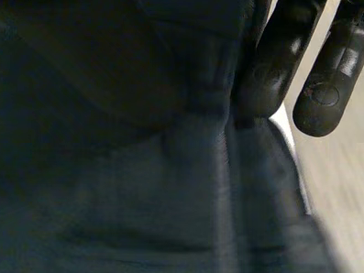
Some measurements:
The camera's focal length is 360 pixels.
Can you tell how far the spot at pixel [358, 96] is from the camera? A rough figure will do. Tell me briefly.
It's about 0.62 m away.

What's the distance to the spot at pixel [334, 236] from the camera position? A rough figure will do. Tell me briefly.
It's about 0.61 m away.

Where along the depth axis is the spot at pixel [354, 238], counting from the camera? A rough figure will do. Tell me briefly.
Estimated at 0.59 m.

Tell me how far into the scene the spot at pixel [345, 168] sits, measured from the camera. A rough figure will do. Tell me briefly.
0.62 m from the camera.

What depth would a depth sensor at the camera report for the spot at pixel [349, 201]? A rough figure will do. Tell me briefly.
I'd say 0.61 m.

